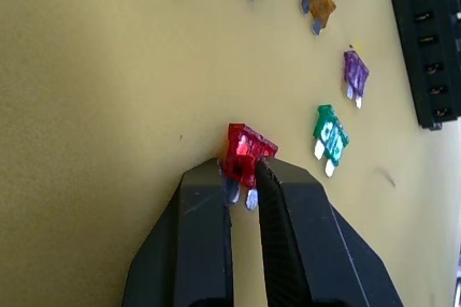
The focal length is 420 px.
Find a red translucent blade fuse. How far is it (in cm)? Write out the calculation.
Pixel: (355, 69)
Edges: (356, 52), (356, 104)
Size in pixels = 104 - 52 = 52 px
True size ≈ 2.4 cm
Depth = focal length × true size / size in pixels = 420 × 2.4 / 52 = 19.4 cm
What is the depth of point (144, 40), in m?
0.090
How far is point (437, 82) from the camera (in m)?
0.272
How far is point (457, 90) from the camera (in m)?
0.273
